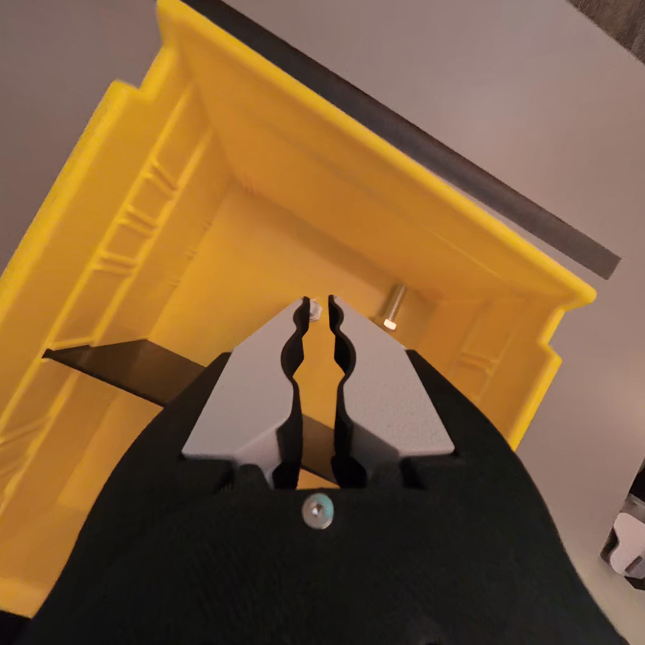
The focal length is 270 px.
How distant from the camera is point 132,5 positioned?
181 mm

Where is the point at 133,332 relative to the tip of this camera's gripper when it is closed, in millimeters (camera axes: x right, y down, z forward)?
(-119, 19, 19)

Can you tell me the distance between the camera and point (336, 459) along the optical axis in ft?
0.537

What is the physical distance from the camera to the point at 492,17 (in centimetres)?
21.6

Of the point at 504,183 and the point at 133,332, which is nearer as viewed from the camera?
the point at 133,332

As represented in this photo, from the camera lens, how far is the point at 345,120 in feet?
0.339

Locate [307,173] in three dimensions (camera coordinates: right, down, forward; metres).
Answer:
(-0.008, -0.078, 0.143)

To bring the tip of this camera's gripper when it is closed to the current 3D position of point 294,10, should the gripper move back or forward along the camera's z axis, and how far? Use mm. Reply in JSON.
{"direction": "forward", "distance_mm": 42}

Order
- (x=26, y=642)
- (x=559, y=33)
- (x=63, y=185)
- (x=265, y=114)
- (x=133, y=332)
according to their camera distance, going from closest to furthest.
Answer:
(x=26, y=642)
(x=63, y=185)
(x=265, y=114)
(x=133, y=332)
(x=559, y=33)

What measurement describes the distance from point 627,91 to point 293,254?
329 millimetres

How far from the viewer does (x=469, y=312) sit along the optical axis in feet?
0.597

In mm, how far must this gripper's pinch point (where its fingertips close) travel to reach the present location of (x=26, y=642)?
135

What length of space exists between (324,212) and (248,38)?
14.2cm

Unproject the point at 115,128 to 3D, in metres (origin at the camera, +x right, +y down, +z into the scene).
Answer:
(-0.075, -0.070, 0.098)

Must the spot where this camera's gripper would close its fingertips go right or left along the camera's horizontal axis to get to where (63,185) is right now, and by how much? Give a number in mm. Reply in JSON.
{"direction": "left", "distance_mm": 88}

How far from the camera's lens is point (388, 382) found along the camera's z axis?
8.3cm

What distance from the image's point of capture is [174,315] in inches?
7.67

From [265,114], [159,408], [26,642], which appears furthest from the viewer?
[159,408]

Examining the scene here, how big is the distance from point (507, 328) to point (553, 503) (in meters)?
0.227

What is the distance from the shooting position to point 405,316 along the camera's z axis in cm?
21.8

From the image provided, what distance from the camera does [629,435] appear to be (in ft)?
0.863

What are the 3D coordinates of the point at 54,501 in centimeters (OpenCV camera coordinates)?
(-18.4, 12.3, 18.6)

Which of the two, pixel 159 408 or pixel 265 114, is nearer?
pixel 265 114

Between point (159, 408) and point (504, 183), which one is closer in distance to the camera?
point (159, 408)

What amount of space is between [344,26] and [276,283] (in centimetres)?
19.7

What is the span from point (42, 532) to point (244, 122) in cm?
27.1

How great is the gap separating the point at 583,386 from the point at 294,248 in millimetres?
292
